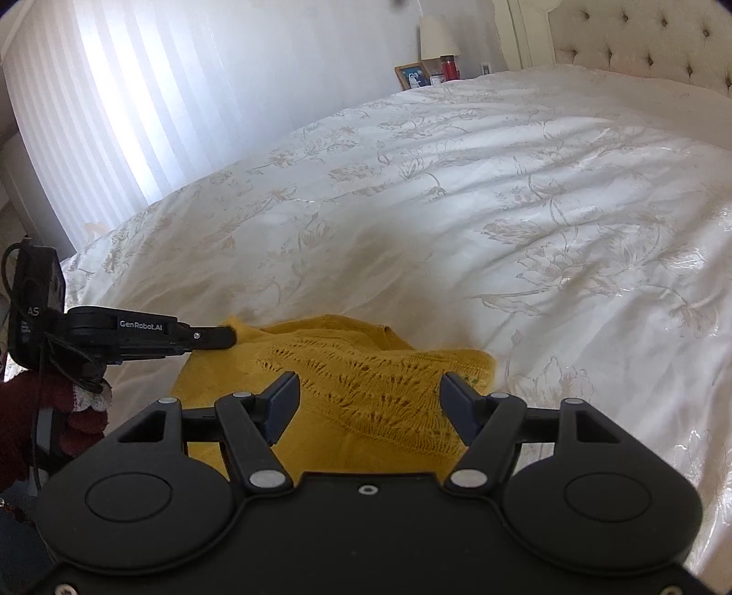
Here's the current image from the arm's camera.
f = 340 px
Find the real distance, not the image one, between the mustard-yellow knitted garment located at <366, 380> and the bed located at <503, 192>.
That's roughly 298 millimeters.
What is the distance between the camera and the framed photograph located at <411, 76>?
The camera is 1499 millimeters from the framed photograph located at <411, 76>.
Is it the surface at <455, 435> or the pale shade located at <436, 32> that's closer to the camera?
The surface at <455, 435>, I think.
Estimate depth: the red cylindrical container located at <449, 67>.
It's 1197 millimeters away.
